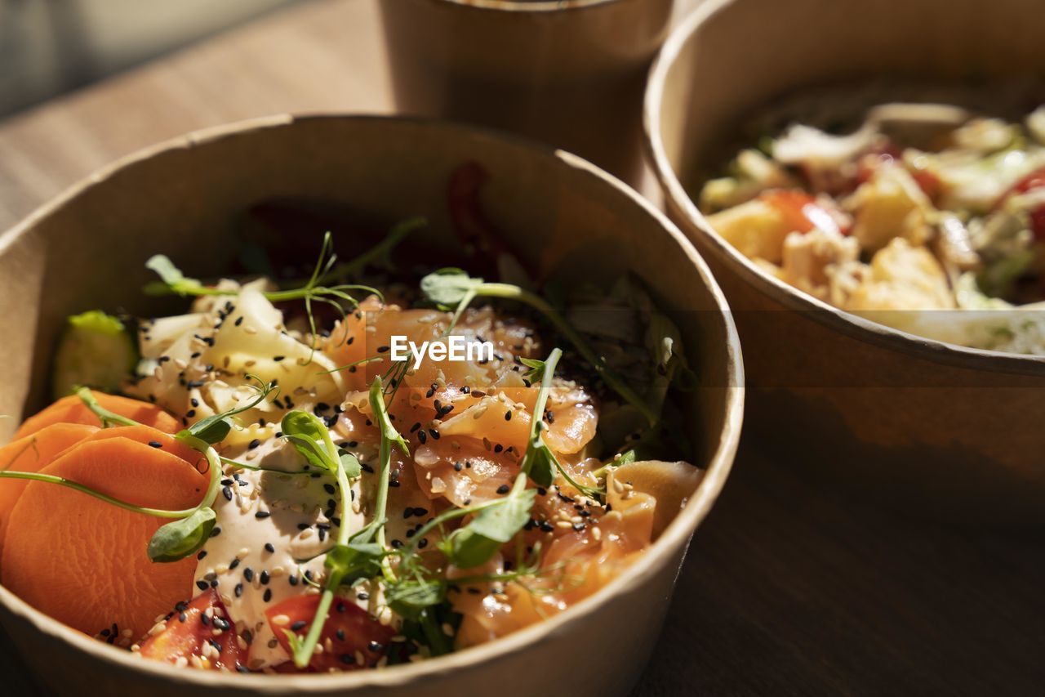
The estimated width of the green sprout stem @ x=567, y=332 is 3 millimeters.
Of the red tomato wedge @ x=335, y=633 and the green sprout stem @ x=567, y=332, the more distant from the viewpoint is the green sprout stem.
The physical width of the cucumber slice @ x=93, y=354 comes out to 22 millimeters.
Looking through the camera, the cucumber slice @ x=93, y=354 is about 329 millimeters away.
